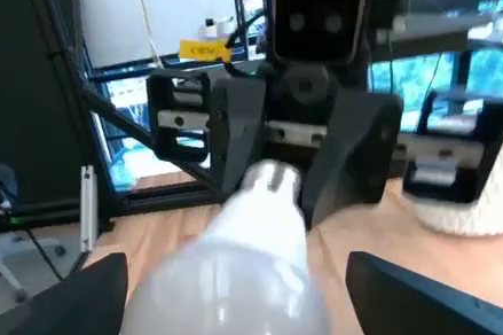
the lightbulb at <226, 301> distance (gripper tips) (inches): 1
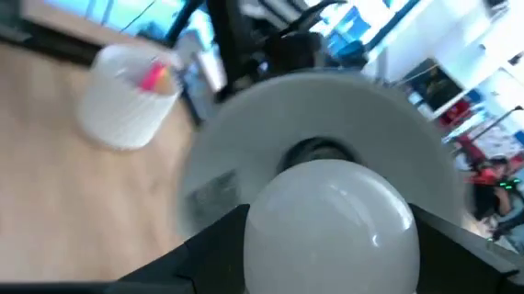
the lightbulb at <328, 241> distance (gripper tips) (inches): 1
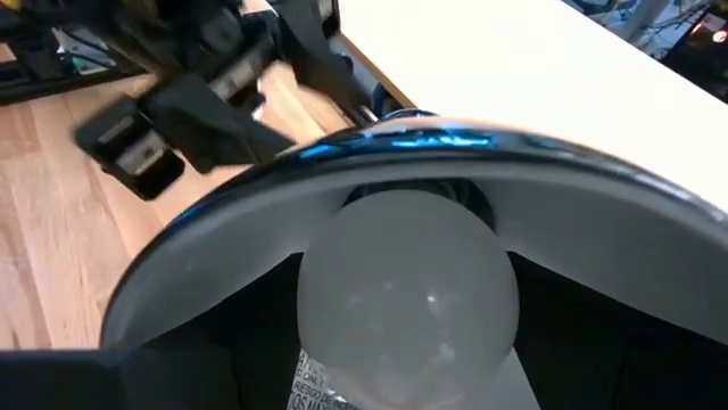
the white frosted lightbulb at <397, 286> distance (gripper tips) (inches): 1
